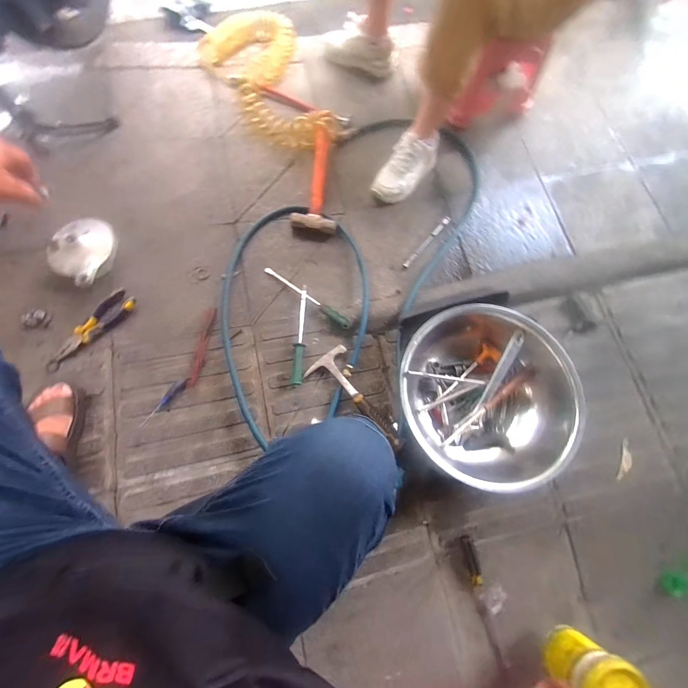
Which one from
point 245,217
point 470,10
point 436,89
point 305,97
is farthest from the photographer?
point 305,97

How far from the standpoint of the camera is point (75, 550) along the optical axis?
300mm

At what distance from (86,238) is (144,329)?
227 millimetres

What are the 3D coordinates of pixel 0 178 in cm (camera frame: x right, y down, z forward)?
(-36.4, -17.5, 34.0)

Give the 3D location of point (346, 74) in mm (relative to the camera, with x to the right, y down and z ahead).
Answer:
(10, -884, 1044)

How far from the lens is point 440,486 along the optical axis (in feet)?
2.31

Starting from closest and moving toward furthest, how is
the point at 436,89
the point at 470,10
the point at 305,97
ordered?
the point at 470,10 → the point at 436,89 → the point at 305,97

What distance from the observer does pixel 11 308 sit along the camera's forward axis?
735 millimetres

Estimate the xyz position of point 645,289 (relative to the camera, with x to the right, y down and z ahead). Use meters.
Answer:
(0.771, -0.139, 0.804)

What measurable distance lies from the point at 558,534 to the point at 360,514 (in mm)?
635

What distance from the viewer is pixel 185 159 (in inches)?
34.80

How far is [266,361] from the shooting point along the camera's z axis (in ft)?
2.46

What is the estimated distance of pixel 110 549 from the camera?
314 mm

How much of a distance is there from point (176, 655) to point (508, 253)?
0.99m

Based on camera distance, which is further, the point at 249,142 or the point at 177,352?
the point at 249,142

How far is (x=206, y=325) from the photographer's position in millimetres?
739

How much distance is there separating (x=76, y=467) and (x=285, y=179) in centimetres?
83.2

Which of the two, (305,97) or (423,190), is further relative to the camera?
(305,97)

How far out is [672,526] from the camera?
0.78m

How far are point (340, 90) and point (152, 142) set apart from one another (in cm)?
61.1

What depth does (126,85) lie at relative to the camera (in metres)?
0.91

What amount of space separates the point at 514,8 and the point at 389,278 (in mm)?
567

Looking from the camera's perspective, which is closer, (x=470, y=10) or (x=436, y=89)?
(x=470, y=10)
